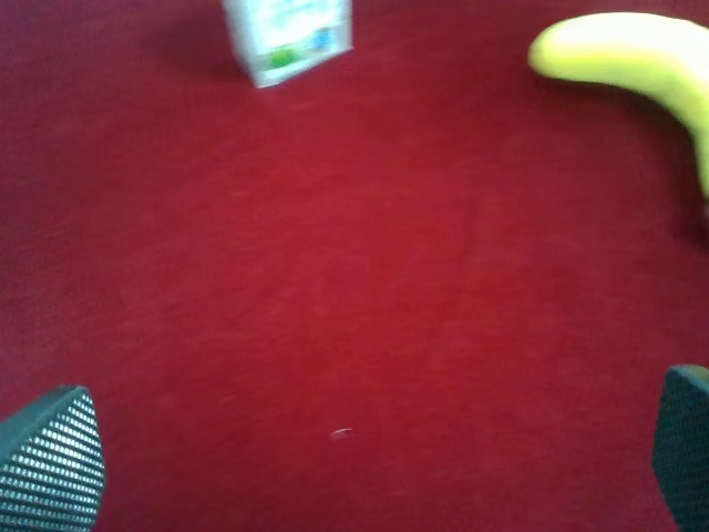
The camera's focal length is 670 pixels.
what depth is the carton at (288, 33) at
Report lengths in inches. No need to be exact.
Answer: 18 in.
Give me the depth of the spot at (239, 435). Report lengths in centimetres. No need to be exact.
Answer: 36 cm.
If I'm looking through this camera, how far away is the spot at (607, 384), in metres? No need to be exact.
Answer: 0.37 m.
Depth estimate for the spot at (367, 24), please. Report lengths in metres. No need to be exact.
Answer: 0.50 m.
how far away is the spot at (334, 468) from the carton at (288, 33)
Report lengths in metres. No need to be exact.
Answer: 0.28 m.
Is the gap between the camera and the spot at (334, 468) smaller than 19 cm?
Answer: No.
